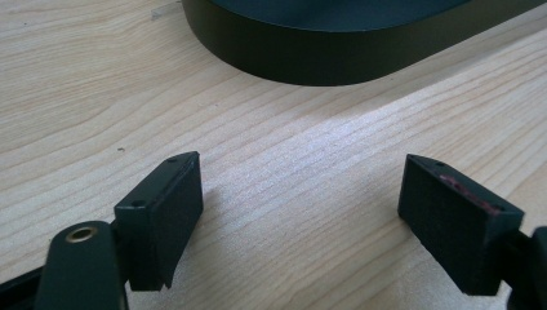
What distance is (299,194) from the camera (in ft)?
0.35

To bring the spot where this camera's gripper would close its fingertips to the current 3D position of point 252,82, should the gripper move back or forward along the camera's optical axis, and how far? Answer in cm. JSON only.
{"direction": "forward", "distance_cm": 2.3}

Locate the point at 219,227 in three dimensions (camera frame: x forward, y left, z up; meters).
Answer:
(0.101, 0.019, -0.027)

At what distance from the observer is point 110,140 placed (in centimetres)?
11.9

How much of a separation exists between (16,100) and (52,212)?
0.07 metres

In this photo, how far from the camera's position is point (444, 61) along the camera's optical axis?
0.467ft

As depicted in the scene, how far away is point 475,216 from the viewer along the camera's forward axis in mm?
58

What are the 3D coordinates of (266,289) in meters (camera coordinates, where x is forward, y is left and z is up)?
(0.091, 0.002, -0.044)

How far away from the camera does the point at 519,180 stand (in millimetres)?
110

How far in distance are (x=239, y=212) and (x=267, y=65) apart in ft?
0.22

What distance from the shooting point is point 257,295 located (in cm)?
9.0

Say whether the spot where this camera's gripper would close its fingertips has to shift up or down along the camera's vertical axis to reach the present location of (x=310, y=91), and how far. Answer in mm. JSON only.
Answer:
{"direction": "up", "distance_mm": 37}

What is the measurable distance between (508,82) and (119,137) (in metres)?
0.18

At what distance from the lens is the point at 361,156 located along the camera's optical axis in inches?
4.53

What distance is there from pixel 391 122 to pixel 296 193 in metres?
0.06

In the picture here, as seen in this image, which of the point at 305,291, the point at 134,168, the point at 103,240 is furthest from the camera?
the point at 134,168

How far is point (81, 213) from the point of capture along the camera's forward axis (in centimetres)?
10.3

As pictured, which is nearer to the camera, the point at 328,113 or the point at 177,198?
the point at 177,198

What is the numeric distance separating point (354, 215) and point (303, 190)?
0.068 feet

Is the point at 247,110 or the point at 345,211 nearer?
the point at 345,211

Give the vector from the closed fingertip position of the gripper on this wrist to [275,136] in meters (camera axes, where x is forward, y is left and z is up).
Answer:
(0.008, 0.009, 0.014)

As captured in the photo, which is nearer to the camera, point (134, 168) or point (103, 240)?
point (103, 240)

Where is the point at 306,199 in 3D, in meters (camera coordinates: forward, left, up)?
(0.106, -0.013, -0.017)

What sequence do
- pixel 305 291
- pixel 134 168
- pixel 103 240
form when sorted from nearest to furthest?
pixel 103 240
pixel 305 291
pixel 134 168

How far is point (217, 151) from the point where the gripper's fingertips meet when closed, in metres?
0.04

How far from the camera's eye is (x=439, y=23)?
0.399 ft

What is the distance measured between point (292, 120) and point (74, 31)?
133mm
